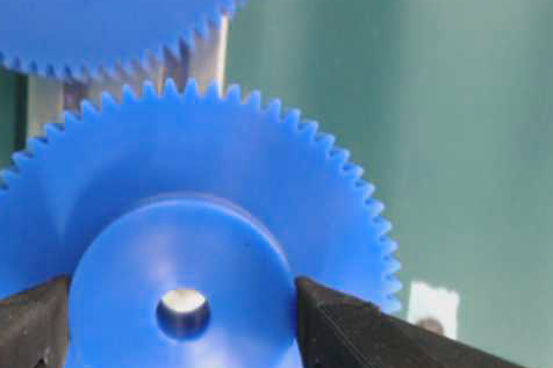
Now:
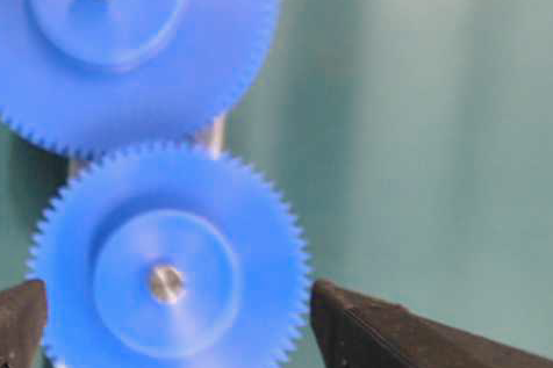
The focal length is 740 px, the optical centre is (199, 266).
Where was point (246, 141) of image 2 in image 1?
[258, 29]
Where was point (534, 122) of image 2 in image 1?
out of view
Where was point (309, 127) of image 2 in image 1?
[341, 11]
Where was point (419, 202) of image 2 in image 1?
[482, 113]
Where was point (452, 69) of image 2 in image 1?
out of view
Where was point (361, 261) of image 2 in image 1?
[405, 191]
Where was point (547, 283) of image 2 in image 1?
out of view
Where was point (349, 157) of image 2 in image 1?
[392, 52]
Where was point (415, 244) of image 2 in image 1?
[474, 168]
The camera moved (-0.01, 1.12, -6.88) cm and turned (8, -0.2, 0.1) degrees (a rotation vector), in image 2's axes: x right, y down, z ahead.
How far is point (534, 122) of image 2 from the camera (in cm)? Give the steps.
Same point in image 1: out of view, so can't triangulate
Depth ≈ 31.6 cm
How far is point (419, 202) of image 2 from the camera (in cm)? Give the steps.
Same point in image 1: (482, 113)
Lens distortion: small
Without the rotation = (482, 113) rotated by (-8, 0.2, -0.1) degrees = (479, 218)
Shift in x = 479 − 419 = 60 px
Pixels from centre = 479 − 199 = 280 px
Depth = (focal length × move right − pixels from centre × move ahead) / shift = (740 × (-0.01) − 280 × (-6.88)) / 60 = (-7.4 − (-1926.4)) / 60 = 1919 / 60 = 32.0 cm
